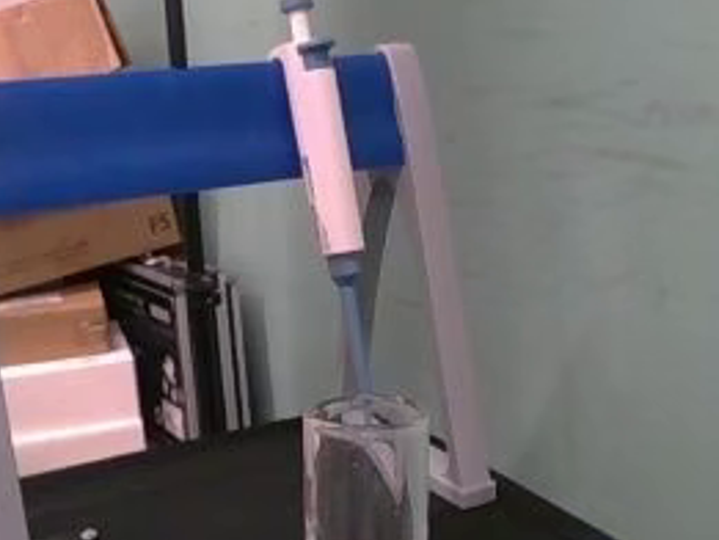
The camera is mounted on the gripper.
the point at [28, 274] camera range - 1.789m
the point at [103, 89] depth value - 0.569m
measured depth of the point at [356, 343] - 0.641m
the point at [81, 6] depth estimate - 1.730m
